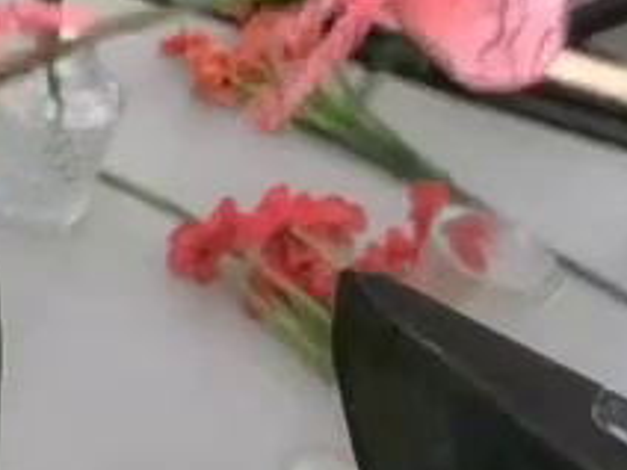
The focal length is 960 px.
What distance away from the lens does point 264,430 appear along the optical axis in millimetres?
456

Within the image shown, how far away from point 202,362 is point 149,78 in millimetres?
256

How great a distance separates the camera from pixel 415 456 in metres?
0.092

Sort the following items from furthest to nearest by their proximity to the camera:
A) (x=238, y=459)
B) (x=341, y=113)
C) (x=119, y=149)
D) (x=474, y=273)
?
1. (x=341, y=113)
2. (x=119, y=149)
3. (x=238, y=459)
4. (x=474, y=273)

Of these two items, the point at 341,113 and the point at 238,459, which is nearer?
the point at 238,459

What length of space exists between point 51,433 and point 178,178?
21.2 centimetres

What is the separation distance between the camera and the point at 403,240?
21.50 inches

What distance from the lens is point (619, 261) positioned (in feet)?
2.216

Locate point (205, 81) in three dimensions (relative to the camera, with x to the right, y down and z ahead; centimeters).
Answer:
(-7.5, -10.5, 65.7)

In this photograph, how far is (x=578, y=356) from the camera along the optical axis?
587 millimetres

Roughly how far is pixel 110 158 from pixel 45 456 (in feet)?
0.735

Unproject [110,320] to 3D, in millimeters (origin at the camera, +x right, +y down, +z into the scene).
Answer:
(-100, 43, 471)

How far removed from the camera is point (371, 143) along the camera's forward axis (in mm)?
675

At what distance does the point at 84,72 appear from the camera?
474 millimetres

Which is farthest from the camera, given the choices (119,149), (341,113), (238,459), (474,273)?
(341,113)

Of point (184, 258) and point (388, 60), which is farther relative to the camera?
point (388, 60)

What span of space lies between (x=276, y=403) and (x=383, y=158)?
246 millimetres

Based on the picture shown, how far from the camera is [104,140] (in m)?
0.495

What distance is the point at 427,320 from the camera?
0.097 meters

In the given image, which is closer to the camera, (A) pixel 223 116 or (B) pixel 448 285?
(B) pixel 448 285

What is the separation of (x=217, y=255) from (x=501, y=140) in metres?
0.308

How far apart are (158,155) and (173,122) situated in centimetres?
4.2

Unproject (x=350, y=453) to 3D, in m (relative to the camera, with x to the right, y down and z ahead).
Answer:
(0.014, 0.100, 0.466)
